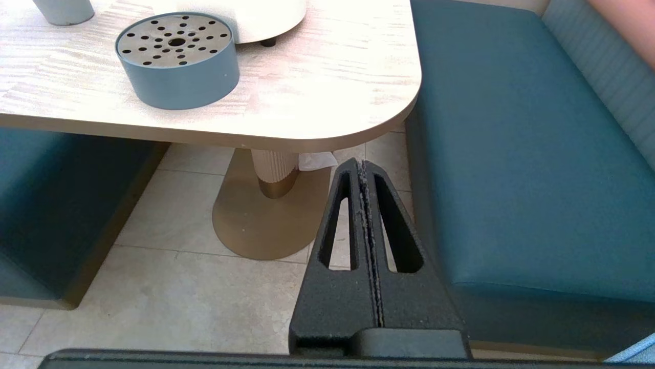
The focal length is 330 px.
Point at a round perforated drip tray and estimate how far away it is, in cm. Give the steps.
Pixel: (176, 40)
Opposite edges: (117, 46), (230, 34)
Size in pixels = sqrt((230 - 117)^2 + (46 - 34)^2) = 114 px
Physical size: about 11.8 cm
Distance from the camera = focal length * physical size / size in pixels = 330 * 11.8 / 114 = 34.2 cm
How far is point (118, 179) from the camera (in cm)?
98.1
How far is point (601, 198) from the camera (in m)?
0.661
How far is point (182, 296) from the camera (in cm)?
94.0
